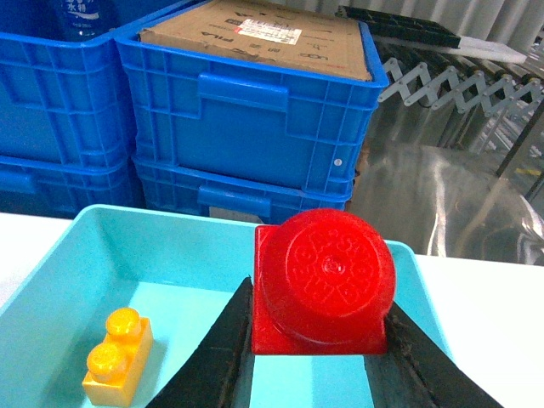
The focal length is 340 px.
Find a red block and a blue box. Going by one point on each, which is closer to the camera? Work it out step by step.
Red block: at (324, 293), depth: about 6.9 cm
Blue box: at (227, 116), depth: about 42.0 cm
Depths: 6.9 < 42.0
Closer to the camera: red block
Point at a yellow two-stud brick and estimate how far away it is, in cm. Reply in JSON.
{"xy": [116, 363], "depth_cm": 25.2}
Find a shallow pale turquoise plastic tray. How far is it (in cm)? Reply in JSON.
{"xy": [174, 267], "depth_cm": 36.2}
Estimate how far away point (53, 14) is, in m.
0.70
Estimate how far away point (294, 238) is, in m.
0.07
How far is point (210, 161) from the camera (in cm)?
46.5
